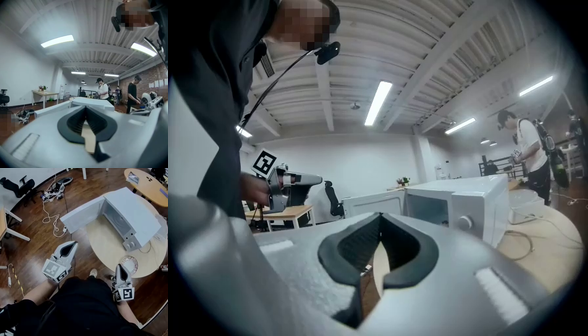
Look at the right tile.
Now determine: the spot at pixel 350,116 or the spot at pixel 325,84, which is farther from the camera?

spot at pixel 350,116

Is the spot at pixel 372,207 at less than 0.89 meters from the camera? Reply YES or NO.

YES.

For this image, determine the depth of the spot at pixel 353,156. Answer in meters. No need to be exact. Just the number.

2.8

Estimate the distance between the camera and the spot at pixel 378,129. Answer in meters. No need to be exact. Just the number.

3.2

